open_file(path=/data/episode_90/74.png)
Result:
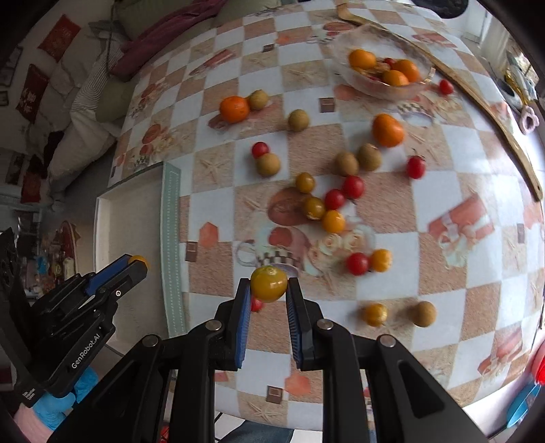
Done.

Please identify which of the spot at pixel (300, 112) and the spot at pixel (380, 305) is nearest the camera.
The spot at pixel (380, 305)
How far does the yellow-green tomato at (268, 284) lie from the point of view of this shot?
0.112 m
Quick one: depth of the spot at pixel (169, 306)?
0.217 m
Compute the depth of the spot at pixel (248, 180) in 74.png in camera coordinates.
0.234 m
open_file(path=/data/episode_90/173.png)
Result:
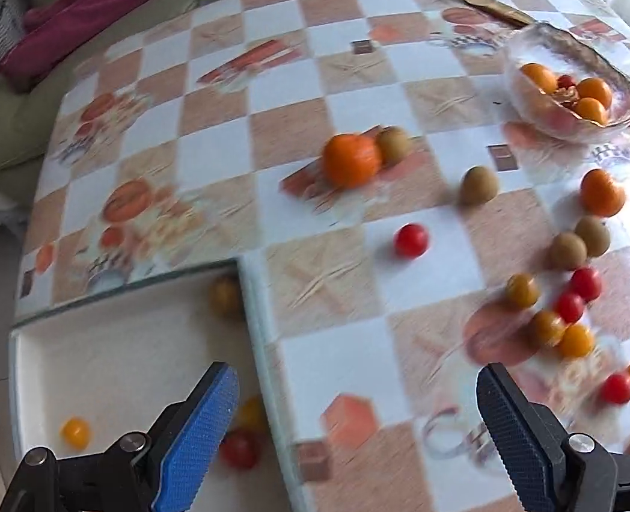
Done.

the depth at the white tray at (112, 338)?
0.233 m
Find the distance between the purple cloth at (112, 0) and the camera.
0.588 m
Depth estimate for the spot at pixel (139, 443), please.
0.073 m
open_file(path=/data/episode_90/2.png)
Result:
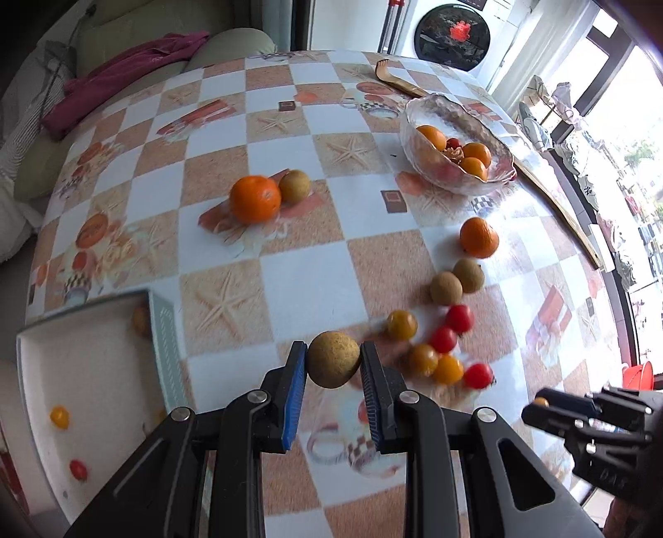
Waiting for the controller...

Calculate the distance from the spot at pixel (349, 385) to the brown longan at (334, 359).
0.065 m
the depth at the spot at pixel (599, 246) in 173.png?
0.189 m
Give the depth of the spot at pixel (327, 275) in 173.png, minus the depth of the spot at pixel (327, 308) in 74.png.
0.039 m
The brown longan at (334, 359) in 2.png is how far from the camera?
0.105 m
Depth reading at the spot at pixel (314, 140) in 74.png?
0.212 m
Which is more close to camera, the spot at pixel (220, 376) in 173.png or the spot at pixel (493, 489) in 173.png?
The spot at pixel (220, 376) in 173.png
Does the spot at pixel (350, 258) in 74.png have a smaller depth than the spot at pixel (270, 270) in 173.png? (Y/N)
Y
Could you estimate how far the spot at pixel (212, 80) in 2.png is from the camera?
0.251 m
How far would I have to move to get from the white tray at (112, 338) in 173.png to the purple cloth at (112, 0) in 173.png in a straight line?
0.781 m
